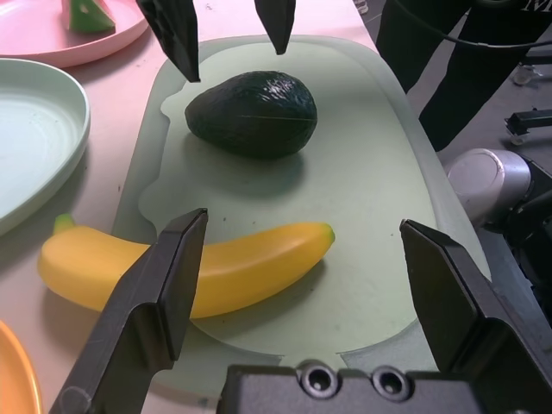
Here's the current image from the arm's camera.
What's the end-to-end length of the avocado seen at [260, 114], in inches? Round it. 3in.
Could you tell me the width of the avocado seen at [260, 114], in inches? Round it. 2in.
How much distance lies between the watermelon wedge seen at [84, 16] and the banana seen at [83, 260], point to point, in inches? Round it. 12in.
